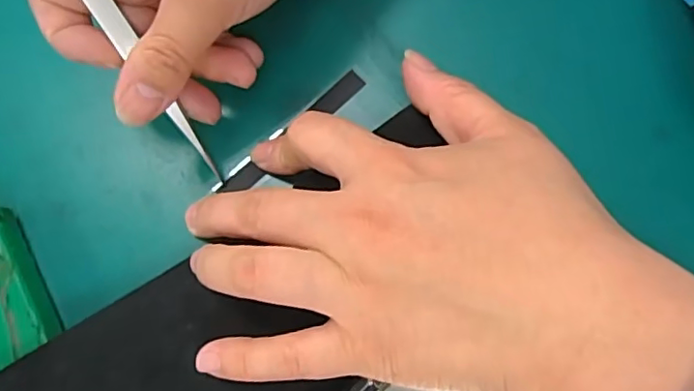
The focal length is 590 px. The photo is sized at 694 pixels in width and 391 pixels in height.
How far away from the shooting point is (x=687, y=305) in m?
0.157

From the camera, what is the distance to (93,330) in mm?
223

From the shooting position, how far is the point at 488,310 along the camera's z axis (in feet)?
0.563

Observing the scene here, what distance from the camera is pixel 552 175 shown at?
0.188m

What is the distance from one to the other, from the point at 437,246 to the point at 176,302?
0.108m

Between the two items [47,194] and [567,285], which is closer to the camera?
[567,285]

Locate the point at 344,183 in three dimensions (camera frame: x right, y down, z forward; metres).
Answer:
(-0.001, -0.005, 0.207)

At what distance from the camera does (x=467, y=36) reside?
0.268 m

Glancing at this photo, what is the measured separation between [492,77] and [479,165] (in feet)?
0.271

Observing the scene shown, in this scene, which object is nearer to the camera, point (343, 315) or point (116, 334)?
point (343, 315)

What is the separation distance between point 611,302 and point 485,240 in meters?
0.037

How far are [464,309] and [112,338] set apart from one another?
0.440 ft

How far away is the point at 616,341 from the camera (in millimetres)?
157

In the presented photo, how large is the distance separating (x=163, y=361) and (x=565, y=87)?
0.648 feet

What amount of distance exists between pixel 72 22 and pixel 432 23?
15.3 cm

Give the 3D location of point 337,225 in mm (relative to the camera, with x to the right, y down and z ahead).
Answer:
(-3, 9, 192)

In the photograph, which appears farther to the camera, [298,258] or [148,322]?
[148,322]

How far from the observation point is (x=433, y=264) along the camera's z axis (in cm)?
17.9

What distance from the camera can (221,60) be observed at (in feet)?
0.776

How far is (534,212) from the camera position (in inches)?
7.00

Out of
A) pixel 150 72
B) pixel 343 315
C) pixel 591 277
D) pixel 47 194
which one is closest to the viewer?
pixel 591 277

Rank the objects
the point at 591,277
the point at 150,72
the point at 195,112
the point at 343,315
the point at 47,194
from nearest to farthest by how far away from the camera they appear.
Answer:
the point at 591,277 < the point at 343,315 < the point at 150,72 < the point at 195,112 < the point at 47,194

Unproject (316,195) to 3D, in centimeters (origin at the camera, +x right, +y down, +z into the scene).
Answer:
(-1.1, 0.0, 20.6)
